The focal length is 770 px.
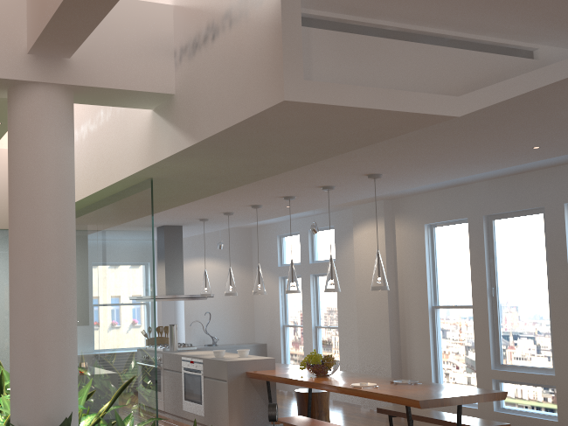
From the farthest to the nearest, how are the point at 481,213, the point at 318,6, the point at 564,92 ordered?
1. the point at 481,213
2. the point at 564,92
3. the point at 318,6

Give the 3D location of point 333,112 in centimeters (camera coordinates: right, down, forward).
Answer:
(20, -42, 327)

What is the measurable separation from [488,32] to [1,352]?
5.82 metres

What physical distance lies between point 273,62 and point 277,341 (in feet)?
32.5

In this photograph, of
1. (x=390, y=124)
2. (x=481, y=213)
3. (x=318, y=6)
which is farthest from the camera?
(x=481, y=213)

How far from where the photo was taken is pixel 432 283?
376 inches

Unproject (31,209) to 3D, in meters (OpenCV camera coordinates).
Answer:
(-1.21, -0.02, 3.63)

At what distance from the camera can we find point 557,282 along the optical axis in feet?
25.8

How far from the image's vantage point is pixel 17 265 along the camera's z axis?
3620mm

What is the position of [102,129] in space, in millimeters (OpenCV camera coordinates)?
(-1223, -561, 5168)

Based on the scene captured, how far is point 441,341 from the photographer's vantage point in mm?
9381

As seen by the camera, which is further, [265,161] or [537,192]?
[537,192]

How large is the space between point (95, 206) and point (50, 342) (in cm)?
235

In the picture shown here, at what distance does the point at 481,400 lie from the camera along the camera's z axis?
20.2 ft

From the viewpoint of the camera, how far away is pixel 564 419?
772cm

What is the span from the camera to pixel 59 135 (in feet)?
12.2

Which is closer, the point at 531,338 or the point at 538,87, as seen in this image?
the point at 538,87

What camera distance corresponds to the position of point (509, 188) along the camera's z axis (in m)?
8.44

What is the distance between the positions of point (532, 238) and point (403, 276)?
2050 millimetres

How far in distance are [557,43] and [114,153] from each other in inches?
105

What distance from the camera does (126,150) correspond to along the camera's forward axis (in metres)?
4.72

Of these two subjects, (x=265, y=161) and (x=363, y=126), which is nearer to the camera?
(x=363, y=126)

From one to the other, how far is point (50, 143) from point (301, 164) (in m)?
1.50
